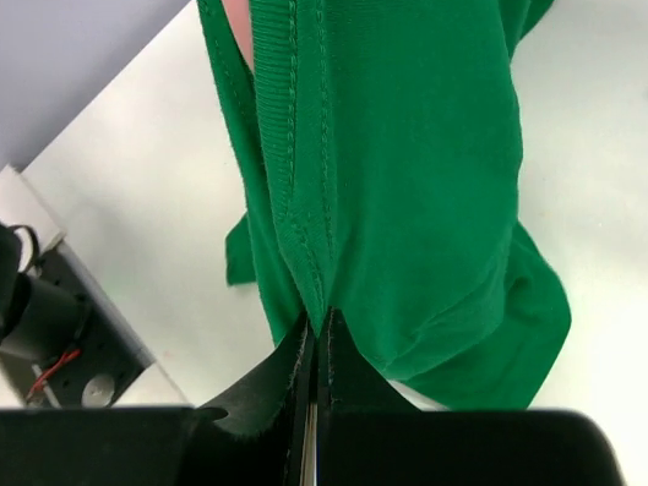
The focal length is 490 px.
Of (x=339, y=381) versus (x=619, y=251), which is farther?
(x=619, y=251)

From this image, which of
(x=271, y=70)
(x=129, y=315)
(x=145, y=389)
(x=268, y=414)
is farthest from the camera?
(x=129, y=315)

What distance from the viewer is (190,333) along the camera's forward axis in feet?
1.255

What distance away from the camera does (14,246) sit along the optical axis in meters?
0.351

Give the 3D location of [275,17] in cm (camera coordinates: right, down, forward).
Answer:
(-0.9, -4.2, 9.2)

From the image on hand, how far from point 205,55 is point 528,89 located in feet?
1.172

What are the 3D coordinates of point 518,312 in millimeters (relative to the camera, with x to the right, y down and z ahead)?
(115, 41, 282)

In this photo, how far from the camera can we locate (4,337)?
1.184 feet

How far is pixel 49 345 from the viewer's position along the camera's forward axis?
0.400m

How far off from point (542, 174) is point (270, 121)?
278 millimetres

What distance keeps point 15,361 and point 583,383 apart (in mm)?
471

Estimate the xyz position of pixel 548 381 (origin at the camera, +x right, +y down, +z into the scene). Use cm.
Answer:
(12.8, 7.9, 26.8)

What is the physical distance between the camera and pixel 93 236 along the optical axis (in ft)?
1.588

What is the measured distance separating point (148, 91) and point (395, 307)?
1.596 ft

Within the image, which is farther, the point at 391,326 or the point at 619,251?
the point at 619,251

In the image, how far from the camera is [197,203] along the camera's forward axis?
0.447 m

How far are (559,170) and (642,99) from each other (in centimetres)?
7.5

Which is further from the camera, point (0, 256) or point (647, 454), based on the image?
point (0, 256)

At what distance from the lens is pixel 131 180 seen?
50.1 cm

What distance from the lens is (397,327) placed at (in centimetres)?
19.0

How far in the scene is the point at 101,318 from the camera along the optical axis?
424mm

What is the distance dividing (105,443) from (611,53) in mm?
417

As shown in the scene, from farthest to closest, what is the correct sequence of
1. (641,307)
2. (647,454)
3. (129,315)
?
(129,315), (641,307), (647,454)
